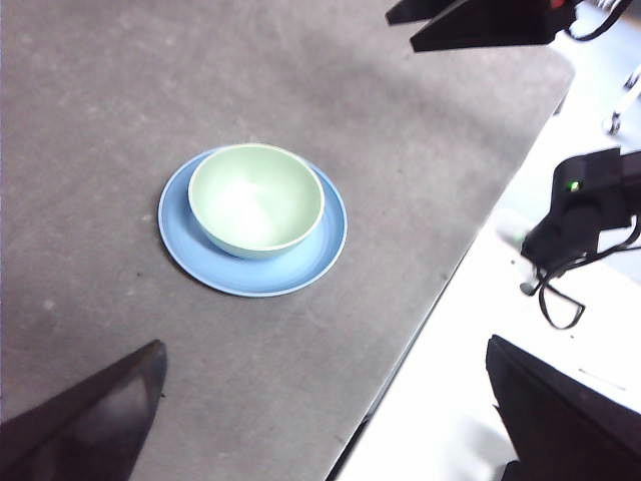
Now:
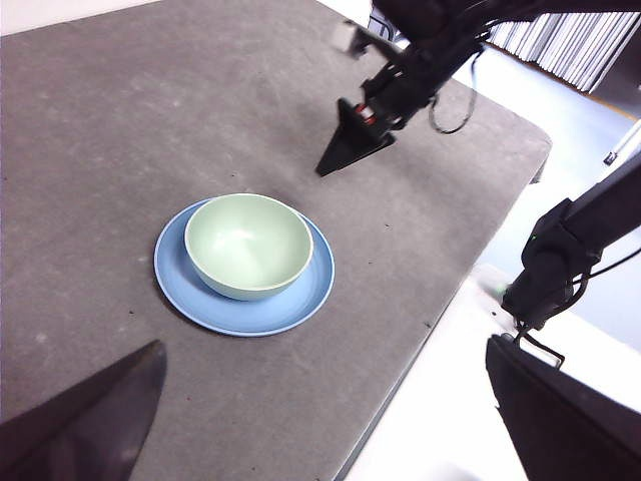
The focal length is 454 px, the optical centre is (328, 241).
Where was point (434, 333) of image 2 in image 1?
[450, 284]
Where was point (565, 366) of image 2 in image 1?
[585, 316]
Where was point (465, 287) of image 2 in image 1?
[482, 235]
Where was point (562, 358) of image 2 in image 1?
[582, 307]
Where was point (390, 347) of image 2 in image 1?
[405, 301]
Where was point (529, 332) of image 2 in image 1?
[550, 282]
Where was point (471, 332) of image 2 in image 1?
[488, 282]
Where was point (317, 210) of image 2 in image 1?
[327, 158]
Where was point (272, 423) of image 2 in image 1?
[289, 382]
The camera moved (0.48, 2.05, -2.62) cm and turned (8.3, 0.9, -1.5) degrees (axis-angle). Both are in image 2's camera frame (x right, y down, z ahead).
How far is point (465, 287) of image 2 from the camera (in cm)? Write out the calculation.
In image 1: (482, 235)
Lens distortion: small
Corrected for the turn = (482, 235) rotated by (-8.3, -0.9, 1.5) degrees = (475, 305)
Shift in y = 305 - 287 = 18 px
Pixels from centre = 305 - 241 = 64 px
Depth = (focal length * move down - pixels from centre * move ahead) / shift = (454 * 2.05 - 64 * (-2.62)) / 18 = (930.7 - (-167.68)) / 18 = 1098.38 / 18 = 61.0 cm
